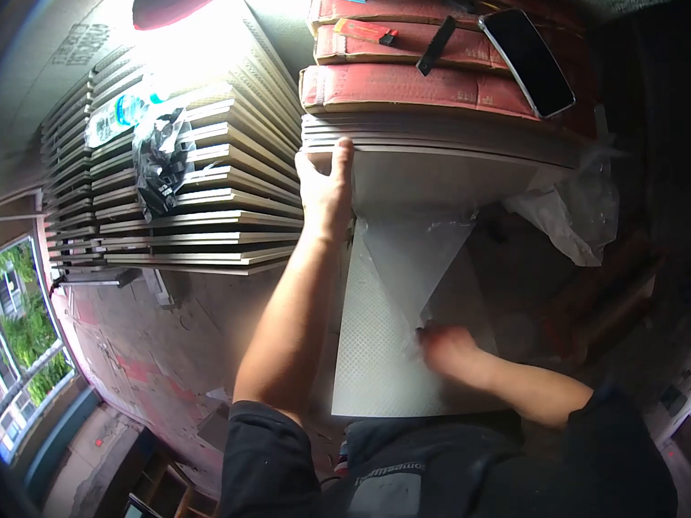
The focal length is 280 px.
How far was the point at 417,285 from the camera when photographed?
20.24 inches

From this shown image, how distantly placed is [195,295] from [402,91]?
4.927ft

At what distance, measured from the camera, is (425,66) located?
264 mm

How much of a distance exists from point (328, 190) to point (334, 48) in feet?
0.615

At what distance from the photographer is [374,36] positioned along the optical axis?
0.253 meters

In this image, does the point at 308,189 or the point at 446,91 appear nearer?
the point at 446,91

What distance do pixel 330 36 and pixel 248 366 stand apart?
40.4 centimetres

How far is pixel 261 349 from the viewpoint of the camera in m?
0.275

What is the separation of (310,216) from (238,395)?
23.2cm

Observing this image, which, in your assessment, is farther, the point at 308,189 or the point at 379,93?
the point at 308,189

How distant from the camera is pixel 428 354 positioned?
0.429 meters

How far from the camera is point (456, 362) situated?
0.388 metres

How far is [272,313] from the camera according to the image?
0.298m

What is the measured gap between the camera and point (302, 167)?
0.370 m

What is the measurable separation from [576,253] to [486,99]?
37.0 cm

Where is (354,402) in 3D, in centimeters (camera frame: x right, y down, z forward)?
(1.0, 31.0, 54.9)

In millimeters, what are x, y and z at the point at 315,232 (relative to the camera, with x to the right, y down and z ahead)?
(-35, -30, 324)

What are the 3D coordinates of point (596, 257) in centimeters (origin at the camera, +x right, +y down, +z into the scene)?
(50.4, -0.6, 39.8)

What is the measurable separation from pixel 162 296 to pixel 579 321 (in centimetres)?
231.0

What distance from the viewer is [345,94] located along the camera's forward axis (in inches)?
11.47
